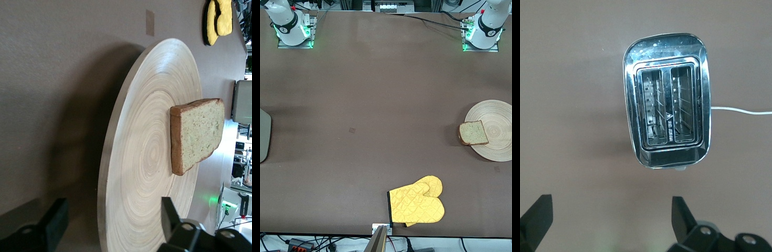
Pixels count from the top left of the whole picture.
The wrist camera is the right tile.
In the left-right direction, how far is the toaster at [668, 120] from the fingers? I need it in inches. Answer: I'd say 3.5 inches to the right.
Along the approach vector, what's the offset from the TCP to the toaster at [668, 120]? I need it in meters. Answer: About 0.223 meters along the axis.
